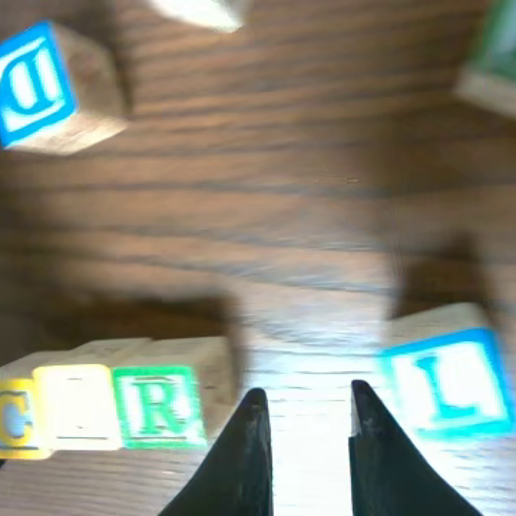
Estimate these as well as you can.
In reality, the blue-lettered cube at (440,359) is 2.9cm wide.
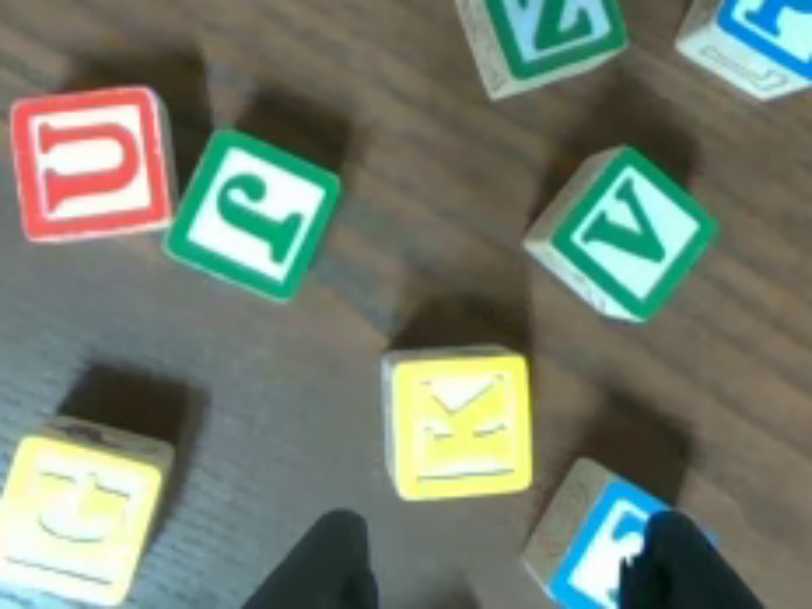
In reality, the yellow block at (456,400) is 3.1cm wide.
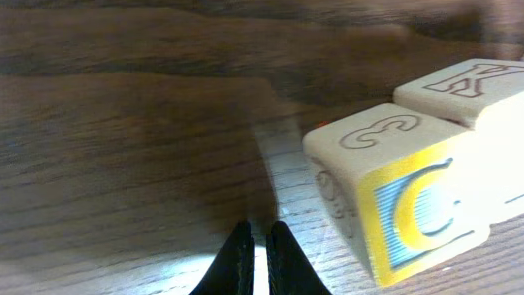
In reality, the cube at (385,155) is 3.3cm wide.
